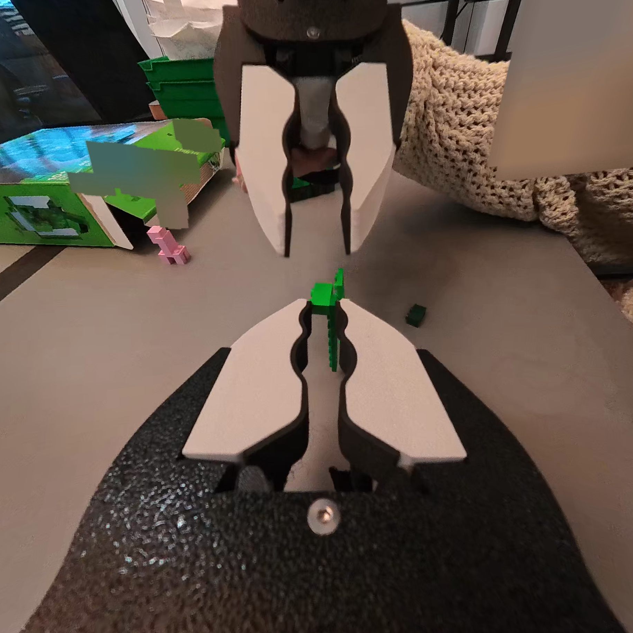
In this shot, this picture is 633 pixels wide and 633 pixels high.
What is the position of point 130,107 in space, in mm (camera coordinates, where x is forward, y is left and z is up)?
(1086, 701, 785)

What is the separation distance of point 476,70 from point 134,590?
1.081 feet

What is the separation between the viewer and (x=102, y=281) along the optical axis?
0.983ft

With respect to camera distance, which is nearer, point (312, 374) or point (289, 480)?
point (289, 480)

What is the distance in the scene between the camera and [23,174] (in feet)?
1.034

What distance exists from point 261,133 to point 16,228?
0.396 meters

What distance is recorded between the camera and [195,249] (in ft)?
1.061

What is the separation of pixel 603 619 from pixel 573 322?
8.81 inches

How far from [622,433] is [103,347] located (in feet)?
1.182

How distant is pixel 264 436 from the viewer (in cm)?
6.7

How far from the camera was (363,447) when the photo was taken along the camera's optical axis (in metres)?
0.068

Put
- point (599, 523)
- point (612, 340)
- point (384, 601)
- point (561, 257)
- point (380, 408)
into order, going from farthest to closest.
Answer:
point (561, 257)
point (612, 340)
point (599, 523)
point (380, 408)
point (384, 601)

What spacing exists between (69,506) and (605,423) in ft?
1.007

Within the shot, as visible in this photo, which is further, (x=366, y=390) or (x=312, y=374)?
(x=312, y=374)

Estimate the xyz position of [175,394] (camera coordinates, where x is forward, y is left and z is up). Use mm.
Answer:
(78, 39, -22)

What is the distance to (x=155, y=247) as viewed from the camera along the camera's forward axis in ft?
1.093

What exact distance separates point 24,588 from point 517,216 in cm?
43.6

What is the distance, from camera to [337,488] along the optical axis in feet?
0.488

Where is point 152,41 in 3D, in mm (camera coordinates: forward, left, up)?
(3102, 1756, 2943)

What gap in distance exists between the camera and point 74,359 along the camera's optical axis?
0.231 meters

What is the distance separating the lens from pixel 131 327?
0.816 feet

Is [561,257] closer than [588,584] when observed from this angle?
No

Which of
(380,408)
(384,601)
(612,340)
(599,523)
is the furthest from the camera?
(612,340)
